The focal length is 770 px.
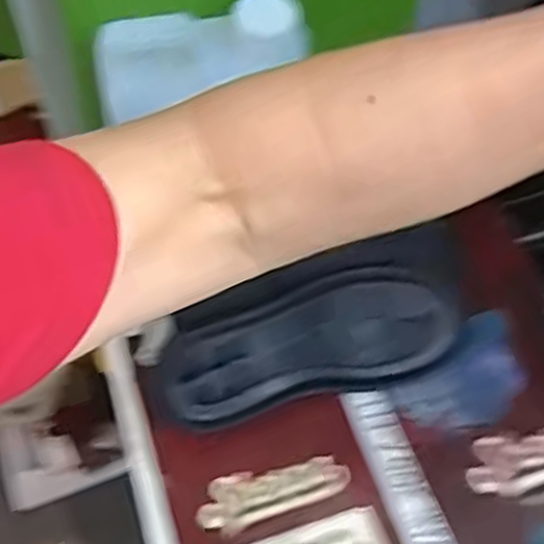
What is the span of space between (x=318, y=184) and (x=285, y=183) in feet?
0.04

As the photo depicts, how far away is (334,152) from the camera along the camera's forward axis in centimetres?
26.4

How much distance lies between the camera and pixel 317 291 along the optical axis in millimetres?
524

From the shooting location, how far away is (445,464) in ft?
1.72

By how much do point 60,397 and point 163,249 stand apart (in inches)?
45.26

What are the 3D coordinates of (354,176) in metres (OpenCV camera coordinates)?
(0.029, -0.033, 0.269)

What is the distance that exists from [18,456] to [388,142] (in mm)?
1186

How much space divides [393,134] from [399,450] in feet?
1.05

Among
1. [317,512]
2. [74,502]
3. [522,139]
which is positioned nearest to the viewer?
[522,139]

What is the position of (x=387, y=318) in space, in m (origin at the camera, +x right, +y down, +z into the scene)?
(0.079, 0.031, 0.541)

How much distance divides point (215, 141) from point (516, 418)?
0.36 metres

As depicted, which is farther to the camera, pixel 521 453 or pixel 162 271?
pixel 521 453

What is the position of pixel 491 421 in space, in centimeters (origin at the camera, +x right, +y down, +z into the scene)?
(14.9, 10.1, 54.3)

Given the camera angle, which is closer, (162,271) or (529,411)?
(162,271)

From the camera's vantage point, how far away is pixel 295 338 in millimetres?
525

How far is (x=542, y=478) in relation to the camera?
1.714ft

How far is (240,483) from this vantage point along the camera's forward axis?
0.51 m

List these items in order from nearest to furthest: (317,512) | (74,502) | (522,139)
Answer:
(522,139)
(317,512)
(74,502)

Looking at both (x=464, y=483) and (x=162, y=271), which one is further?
(x=464, y=483)

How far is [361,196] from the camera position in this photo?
0.28 m

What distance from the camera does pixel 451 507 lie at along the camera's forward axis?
511mm

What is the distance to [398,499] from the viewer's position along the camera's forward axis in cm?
51.2

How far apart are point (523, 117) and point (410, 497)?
1.069 feet
